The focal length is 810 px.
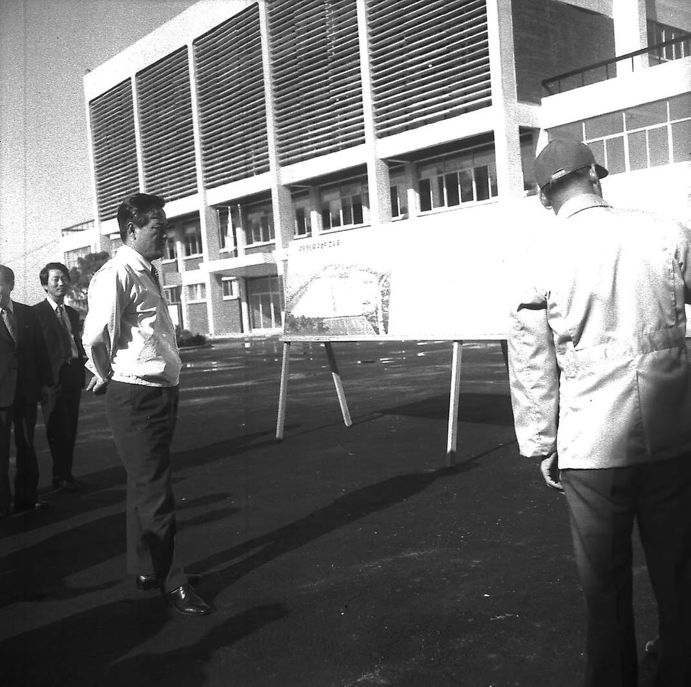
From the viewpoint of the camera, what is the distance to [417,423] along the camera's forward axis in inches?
358

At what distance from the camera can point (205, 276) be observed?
1834 inches

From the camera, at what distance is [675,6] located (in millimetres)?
36875

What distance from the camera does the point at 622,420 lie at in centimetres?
234

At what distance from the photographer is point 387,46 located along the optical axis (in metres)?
32.8

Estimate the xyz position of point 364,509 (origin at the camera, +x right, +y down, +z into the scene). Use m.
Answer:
(0.13, 1.12, 5.48)

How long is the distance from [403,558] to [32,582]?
202 cm

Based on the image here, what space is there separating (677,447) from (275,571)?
256 centimetres

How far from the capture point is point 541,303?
2.44 m

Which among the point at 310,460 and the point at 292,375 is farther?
the point at 292,375

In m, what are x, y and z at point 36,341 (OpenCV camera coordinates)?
(-2.42, -0.02, 6.36)

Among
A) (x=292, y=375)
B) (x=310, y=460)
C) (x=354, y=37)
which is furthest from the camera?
(x=354, y=37)

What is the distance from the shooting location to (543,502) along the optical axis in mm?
5309

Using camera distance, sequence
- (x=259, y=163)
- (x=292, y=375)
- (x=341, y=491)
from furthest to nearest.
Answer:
(x=259, y=163) → (x=292, y=375) → (x=341, y=491)

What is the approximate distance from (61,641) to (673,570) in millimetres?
2582

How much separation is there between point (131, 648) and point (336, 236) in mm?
5819

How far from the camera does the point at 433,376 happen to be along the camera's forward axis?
14.4 metres

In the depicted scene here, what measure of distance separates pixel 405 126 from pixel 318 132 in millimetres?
5326

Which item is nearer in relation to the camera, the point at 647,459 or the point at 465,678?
the point at 647,459

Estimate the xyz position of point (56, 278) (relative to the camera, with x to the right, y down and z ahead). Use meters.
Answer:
(-2.39, -0.54, 6.72)

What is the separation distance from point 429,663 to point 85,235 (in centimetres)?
5751

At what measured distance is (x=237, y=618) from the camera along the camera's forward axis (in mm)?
3699

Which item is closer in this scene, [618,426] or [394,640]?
[618,426]
